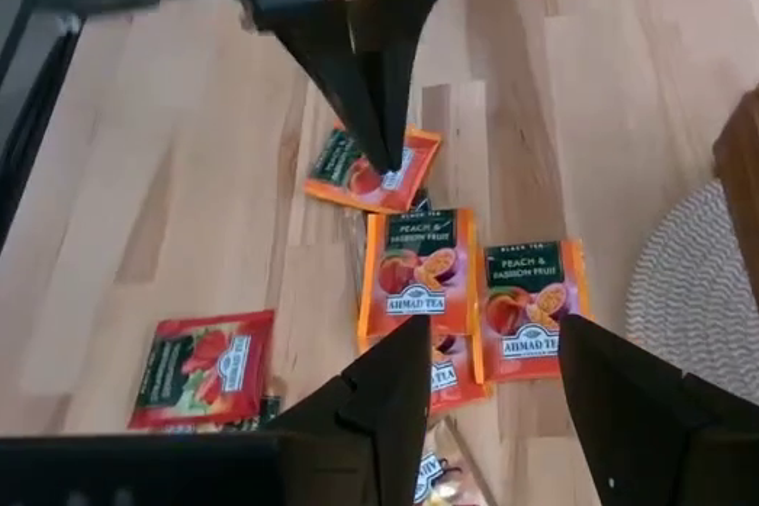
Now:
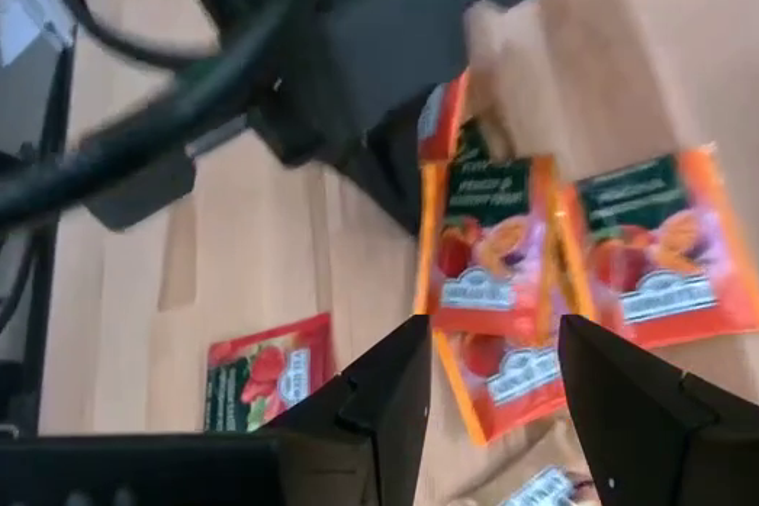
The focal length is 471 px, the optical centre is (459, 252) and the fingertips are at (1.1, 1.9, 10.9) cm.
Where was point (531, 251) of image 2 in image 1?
[459, 273]
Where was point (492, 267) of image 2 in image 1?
[429, 283]
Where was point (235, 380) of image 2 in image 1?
[178, 354]
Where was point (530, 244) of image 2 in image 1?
[457, 267]
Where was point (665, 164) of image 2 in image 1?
[548, 248]
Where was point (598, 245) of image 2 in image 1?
[493, 298]
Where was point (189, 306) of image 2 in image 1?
[147, 283]
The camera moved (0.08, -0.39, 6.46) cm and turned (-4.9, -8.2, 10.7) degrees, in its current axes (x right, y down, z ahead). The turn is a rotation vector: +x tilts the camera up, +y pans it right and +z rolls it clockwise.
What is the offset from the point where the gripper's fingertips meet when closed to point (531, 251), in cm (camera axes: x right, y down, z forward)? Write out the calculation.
In image 1: (459, 273)
Lens distortion: too large to triangulate
Depth ≈ 19.9 cm
Right of the camera = (x - centre x) · depth / focal length = (531 - 459) · 19.9 / 471 = 3.0 cm
Down from the camera = (y - centre y) · depth / focal length = (251 - 252) · 19.9 / 471 = 0.0 cm
From the fingertips = (right, down, depth) - fingertips = (3.0, 0.0, 19.9) - (1.1, 1.9, 10.9) = (1.9, -1.9, 9.0) cm
If I closed now, would that point be between the fingertips? no
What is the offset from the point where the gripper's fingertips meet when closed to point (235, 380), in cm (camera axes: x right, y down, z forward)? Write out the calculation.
In image 1: (178, 354)
Lens distortion: small
Corrected for the turn = (178, 354) rotated by (4.9, 8.2, -10.7) degrees = (284, 347)
Shift in x = 284 - 235 = 49 px
Pixels from centre = 284 - 459 = -175 px
Depth = (focal length · move right - pixels from centre · move ahead) / shift = (471 · 0.08 - (-175) · 6.46) / 49 = (37.68 - (-1130.5)) / 49 = 1168.18 / 49 = 23.8 cm
Right of the camera ≈ -11.5 cm
Down from the camera ≈ 6.6 cm
From the fingertips = (right, down, depth) - fingertips = (-11.5, 6.6, 23.8) - (1.1, 1.9, 10.9) = (-12.6, 4.7, 12.9) cm
If I closed now, would that point be between the fingertips? no
